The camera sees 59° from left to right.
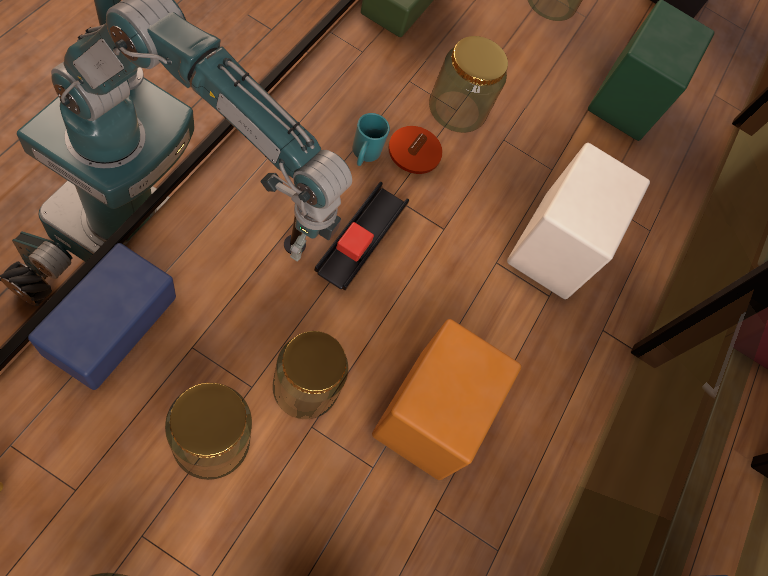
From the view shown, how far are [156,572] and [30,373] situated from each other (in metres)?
0.396

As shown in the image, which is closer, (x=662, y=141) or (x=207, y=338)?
(x=207, y=338)

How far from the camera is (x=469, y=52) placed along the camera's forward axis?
4.691ft

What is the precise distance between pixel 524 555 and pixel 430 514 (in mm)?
181

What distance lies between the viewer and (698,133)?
5.599 feet

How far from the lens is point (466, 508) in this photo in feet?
3.973

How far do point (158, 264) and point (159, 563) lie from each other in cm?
52.6

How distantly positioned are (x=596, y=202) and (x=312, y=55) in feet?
2.387

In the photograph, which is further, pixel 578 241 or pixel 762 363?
pixel 762 363

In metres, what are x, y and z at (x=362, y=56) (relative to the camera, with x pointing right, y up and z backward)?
(-0.050, 0.540, -1.590)

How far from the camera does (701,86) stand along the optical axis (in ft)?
5.836

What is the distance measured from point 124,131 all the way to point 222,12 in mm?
1578

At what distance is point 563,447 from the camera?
1295mm

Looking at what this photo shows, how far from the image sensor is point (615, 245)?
49.74 inches

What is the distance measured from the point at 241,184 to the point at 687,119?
1.126 meters

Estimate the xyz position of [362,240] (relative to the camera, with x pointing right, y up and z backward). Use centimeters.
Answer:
(-4.2, 9.2, -132.2)

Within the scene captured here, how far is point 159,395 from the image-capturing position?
3.887ft

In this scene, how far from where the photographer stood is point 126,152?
1.471 meters

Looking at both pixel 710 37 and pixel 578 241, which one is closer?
pixel 578 241

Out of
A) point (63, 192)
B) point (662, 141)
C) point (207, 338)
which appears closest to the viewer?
point (207, 338)

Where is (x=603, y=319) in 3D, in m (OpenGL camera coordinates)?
(0.460, -0.066, -1.429)

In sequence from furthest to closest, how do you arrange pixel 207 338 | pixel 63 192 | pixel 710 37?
pixel 63 192 > pixel 710 37 > pixel 207 338

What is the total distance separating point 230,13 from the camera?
109.88 inches
